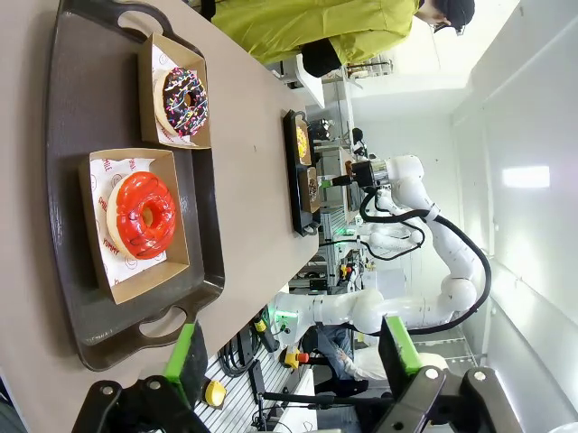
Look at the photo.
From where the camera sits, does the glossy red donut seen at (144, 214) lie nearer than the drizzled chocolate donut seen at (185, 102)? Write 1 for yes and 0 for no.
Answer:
1
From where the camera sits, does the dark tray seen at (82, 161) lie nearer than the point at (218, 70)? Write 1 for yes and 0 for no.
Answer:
1
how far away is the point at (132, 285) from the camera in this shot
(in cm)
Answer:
The point at (132, 285) appears at a camera distance of 31 cm.
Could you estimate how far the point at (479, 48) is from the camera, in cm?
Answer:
The point at (479, 48) has a depth from the camera of 360 cm.
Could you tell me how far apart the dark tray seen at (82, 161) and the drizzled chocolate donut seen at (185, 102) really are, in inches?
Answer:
The distance from the dark tray seen at (82, 161) to the drizzled chocolate donut seen at (185, 102) is 7 in.
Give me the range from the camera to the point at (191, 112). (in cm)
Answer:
The point at (191, 112) is at a depth of 40 cm.
